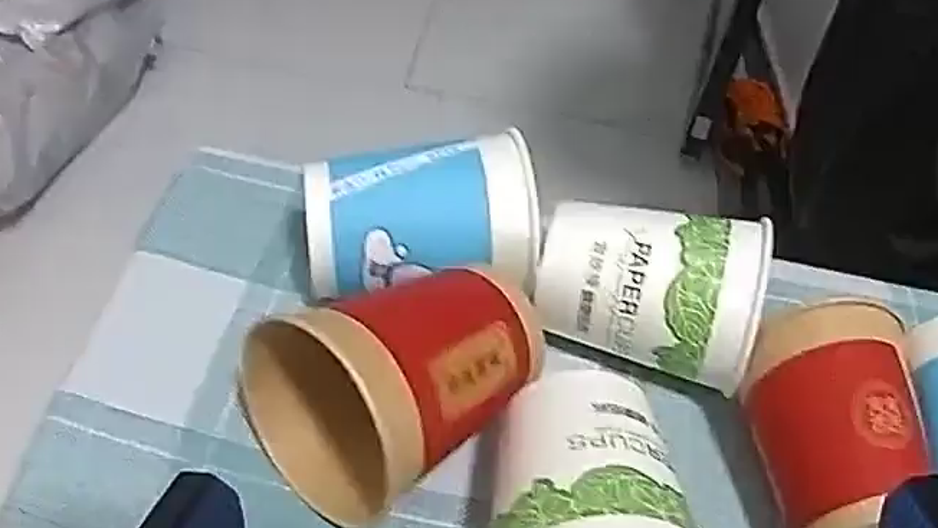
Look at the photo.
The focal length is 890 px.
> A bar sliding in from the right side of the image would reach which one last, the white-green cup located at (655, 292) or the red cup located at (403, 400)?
The red cup.
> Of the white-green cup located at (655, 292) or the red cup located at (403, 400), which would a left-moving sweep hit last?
The red cup.
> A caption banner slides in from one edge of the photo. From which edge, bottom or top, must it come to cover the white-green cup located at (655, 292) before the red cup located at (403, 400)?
Top.
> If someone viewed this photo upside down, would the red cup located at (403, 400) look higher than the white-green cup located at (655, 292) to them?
Yes.
